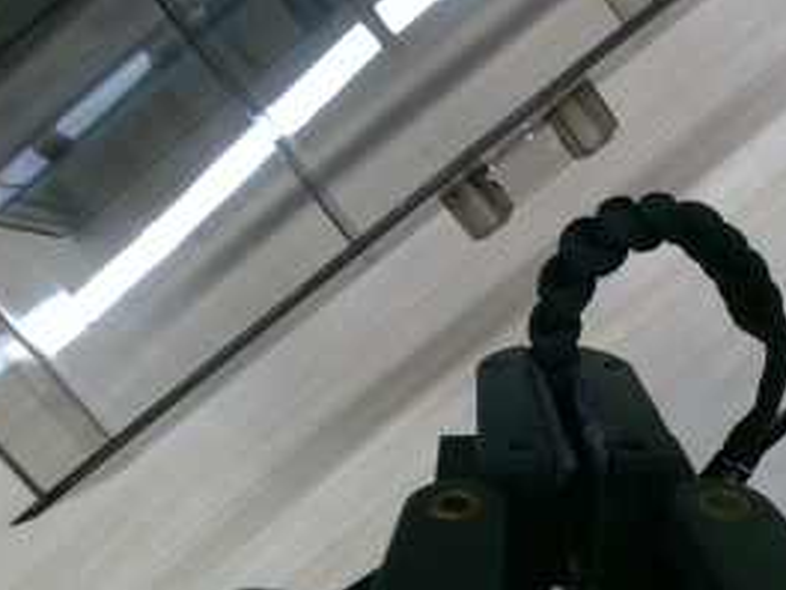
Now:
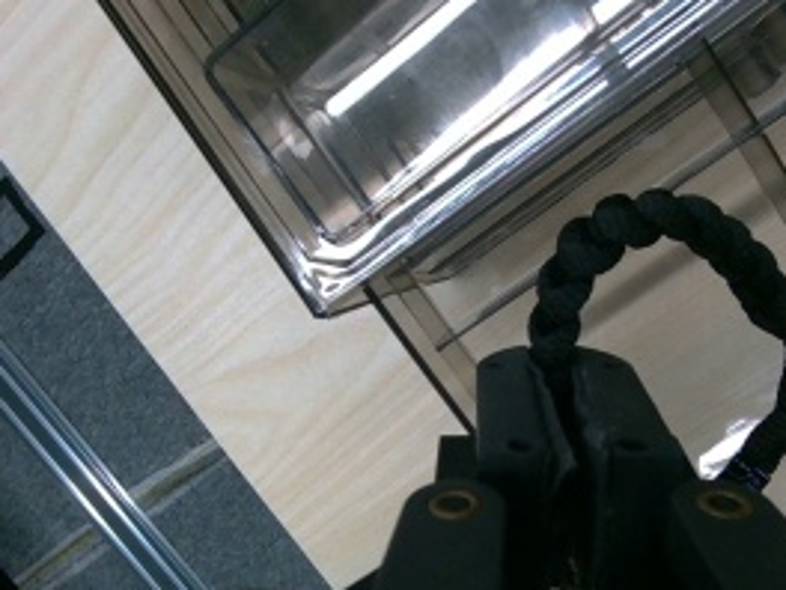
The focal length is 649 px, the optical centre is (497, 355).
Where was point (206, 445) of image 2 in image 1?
hidden
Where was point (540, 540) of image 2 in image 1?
on the gripper
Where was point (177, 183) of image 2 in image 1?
out of view
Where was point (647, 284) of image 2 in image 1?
[270, 226]
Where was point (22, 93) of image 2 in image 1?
out of view
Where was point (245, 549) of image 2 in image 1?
out of view
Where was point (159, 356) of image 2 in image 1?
out of view
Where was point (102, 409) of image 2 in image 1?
out of view
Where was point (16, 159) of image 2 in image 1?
out of view
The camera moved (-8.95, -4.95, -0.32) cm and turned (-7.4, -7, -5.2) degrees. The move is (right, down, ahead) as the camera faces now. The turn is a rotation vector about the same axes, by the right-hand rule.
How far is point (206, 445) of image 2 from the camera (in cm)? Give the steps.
Same point in image 1: hidden, so can't triangulate
Estimated depth ≈ 85.7 cm
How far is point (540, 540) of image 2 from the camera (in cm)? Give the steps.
Same point in image 1: it moves with the camera, so can't triangulate
Estimated depth ≈ 8.0 cm
